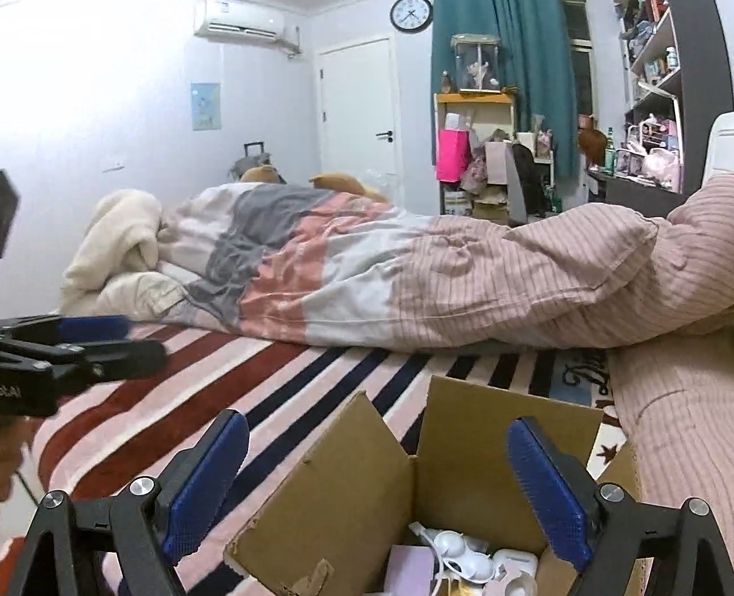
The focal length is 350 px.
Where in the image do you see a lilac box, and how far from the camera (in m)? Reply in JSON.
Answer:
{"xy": [410, 577], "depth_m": 0.208}

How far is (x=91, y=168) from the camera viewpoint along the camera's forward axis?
1598 mm

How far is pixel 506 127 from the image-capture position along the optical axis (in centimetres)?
233.2

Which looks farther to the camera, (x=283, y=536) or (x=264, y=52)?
(x=264, y=52)

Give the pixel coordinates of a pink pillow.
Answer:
(718, 446)

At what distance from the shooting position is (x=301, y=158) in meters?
3.188

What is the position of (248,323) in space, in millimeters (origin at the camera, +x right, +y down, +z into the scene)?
(-229, 47, 657)

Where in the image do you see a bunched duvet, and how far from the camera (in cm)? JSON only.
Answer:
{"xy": [432, 286], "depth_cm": 52.4}

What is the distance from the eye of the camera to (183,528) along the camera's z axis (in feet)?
0.201

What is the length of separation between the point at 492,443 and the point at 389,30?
3441 millimetres

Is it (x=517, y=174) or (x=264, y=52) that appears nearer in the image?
(x=517, y=174)

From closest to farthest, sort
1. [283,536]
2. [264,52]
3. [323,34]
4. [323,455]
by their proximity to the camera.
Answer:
1. [283,536]
2. [323,455]
3. [264,52]
4. [323,34]

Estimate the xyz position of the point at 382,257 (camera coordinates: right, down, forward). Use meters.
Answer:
(0.027, -0.070, 0.609)

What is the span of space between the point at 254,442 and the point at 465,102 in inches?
107.67

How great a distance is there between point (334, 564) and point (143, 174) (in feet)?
8.324

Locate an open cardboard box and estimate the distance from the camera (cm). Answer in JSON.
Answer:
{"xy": [340, 508], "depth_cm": 18.8}

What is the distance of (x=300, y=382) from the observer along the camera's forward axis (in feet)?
1.694

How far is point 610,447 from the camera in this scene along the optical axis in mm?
328

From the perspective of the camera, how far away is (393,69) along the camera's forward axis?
269.7cm

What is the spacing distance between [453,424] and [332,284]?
1.340 feet

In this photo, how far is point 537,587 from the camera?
17.7 centimetres
